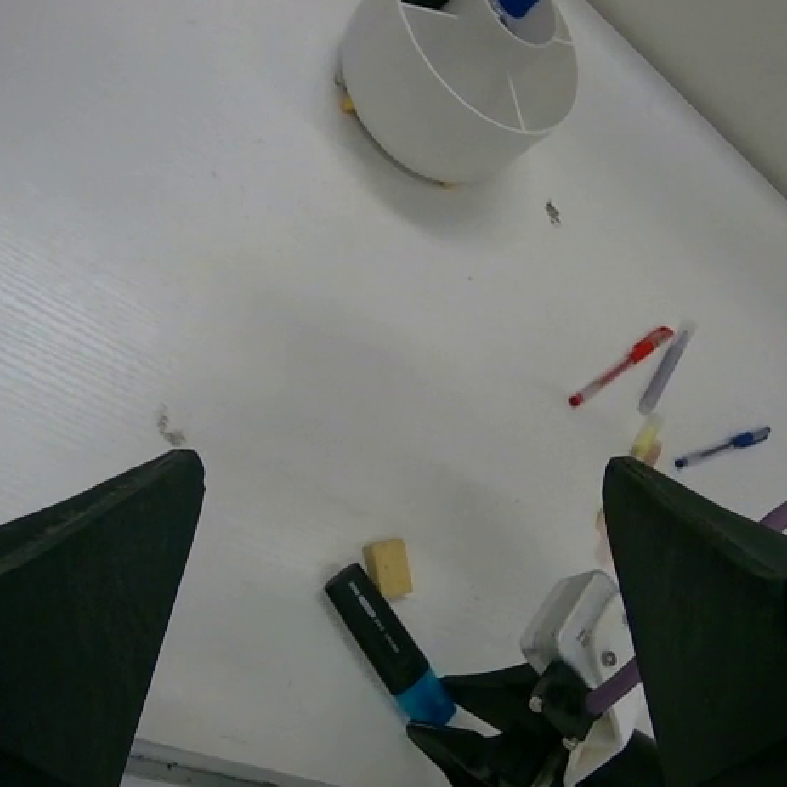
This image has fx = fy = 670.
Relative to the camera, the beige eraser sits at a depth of 39 cm.
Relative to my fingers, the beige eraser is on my left.
